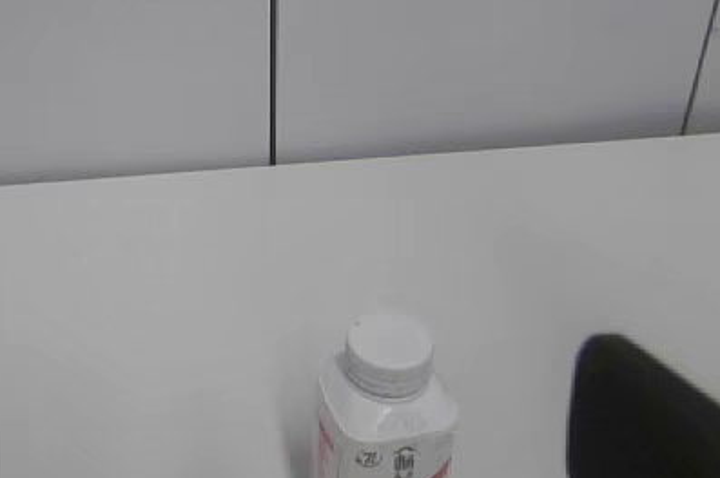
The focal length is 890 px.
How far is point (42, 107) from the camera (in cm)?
71.4
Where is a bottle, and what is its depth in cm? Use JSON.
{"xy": [383, 442], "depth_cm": 35.5}
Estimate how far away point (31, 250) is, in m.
0.65
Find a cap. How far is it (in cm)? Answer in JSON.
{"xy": [389, 355], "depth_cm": 35.5}
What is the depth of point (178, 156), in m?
0.75
